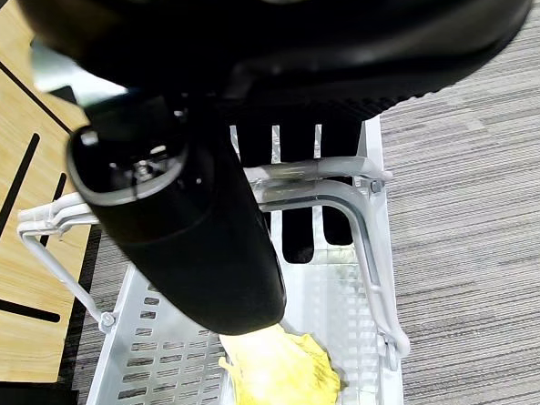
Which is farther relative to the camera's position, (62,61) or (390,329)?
(390,329)

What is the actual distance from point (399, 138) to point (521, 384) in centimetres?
60.9

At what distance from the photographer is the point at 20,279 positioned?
0.509 m

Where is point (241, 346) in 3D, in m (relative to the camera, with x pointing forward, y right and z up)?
(0.311, -0.032, -0.165)

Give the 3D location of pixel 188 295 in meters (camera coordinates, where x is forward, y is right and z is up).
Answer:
(0.079, -0.024, -0.027)

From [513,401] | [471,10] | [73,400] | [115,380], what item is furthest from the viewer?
[73,400]

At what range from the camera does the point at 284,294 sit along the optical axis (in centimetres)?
10.6

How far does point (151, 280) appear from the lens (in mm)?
75

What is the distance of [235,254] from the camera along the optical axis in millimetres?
74

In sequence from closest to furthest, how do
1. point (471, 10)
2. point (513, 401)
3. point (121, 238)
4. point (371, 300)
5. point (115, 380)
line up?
point (471, 10) → point (121, 238) → point (371, 300) → point (115, 380) → point (513, 401)

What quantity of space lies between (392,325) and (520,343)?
21.33 inches

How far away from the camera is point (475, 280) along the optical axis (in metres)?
0.549

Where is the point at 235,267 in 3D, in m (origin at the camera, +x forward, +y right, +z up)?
(0.077, -0.010, -0.018)

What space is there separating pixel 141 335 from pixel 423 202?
655 mm

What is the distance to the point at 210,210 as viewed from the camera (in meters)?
0.064

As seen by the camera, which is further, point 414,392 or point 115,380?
point 414,392

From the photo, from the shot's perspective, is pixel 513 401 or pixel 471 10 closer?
pixel 471 10

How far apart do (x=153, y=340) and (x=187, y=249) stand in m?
0.278

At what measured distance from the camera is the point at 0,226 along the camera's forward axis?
50.0 cm

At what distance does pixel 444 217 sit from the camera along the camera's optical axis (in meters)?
0.637

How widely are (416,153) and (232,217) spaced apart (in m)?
0.814

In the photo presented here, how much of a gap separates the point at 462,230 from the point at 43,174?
952 millimetres

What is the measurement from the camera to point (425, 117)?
81.9 centimetres
